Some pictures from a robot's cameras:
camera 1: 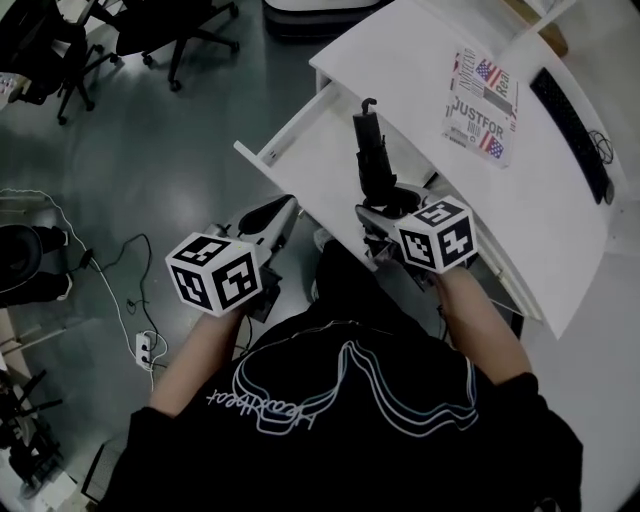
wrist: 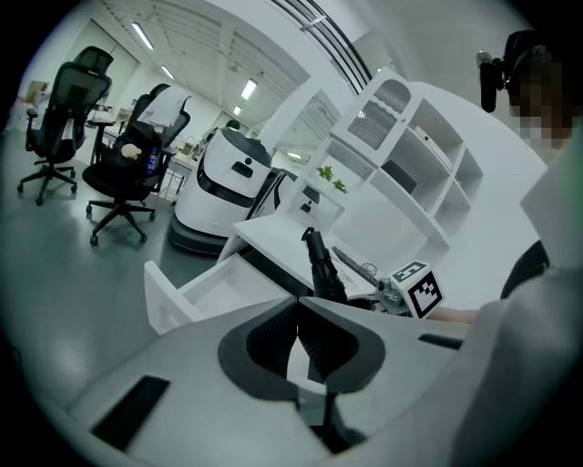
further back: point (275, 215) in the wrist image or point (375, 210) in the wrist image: Point (375, 210) in the wrist image.
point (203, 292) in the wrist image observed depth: 31.7 cm.
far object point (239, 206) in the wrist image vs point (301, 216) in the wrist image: Point (239, 206) in the wrist image.
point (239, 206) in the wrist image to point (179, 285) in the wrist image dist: 72.6 cm.
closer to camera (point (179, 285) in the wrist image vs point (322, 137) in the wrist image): Point (179, 285) in the wrist image.
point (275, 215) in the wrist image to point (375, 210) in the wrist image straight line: 93.9 cm.
